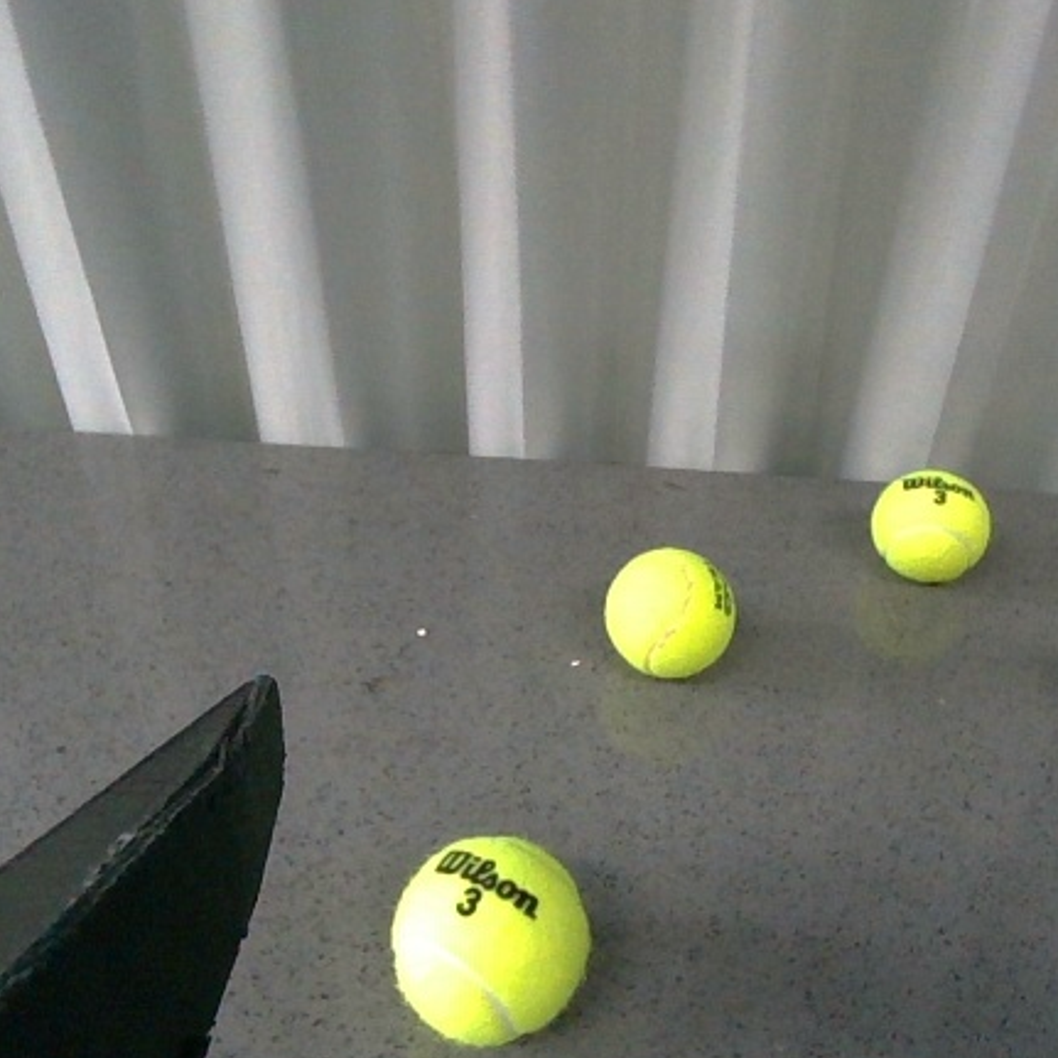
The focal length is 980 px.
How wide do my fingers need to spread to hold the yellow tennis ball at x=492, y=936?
2.7 in

